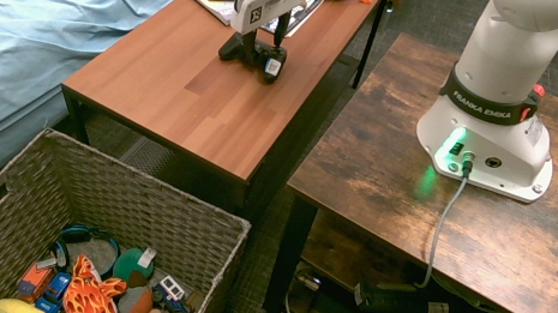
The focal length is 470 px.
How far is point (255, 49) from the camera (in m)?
1.00
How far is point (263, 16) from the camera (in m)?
0.95
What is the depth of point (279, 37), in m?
1.07
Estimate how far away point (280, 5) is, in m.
0.97
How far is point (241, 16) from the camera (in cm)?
90.1
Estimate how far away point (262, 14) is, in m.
0.94
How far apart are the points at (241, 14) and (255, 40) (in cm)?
9.5
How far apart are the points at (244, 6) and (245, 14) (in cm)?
1.7
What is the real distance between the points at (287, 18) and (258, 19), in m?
0.11
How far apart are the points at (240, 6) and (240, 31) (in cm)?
5.1
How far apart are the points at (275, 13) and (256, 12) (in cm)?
6.2
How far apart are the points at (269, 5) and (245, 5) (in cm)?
7.5
